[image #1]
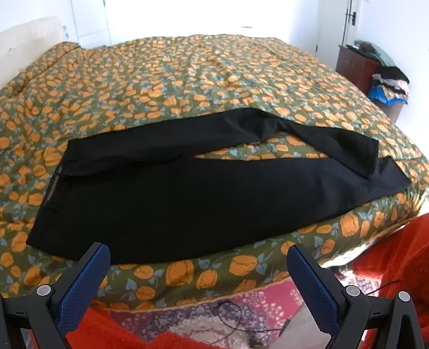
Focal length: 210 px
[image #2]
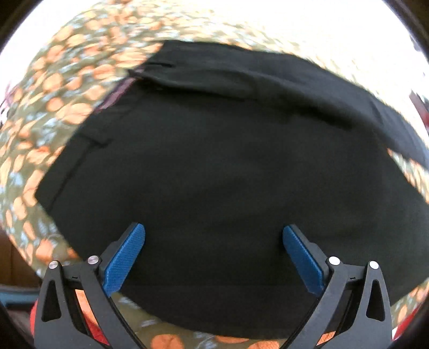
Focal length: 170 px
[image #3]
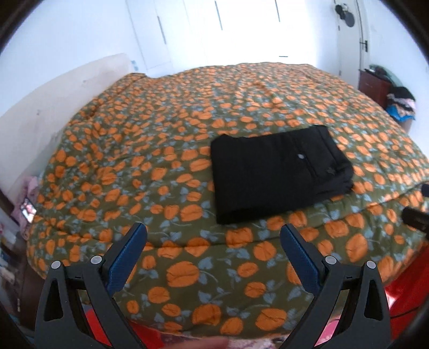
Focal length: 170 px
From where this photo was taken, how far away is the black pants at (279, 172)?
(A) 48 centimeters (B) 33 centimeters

B

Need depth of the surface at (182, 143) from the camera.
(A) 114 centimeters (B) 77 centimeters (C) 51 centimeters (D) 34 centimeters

C

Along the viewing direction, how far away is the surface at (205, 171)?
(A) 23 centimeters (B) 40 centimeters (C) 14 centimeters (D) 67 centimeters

B

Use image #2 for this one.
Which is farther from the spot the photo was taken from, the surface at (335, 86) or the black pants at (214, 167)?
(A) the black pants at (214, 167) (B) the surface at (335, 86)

B

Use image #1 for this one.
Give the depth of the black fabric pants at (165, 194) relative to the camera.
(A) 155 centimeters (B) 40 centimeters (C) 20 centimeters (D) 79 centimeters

B

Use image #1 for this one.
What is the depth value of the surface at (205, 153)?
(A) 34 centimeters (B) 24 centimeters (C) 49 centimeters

C

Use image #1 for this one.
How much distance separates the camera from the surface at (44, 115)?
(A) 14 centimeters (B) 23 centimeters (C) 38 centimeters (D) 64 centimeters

D

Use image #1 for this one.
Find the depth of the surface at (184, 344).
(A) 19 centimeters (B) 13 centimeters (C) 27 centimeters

A

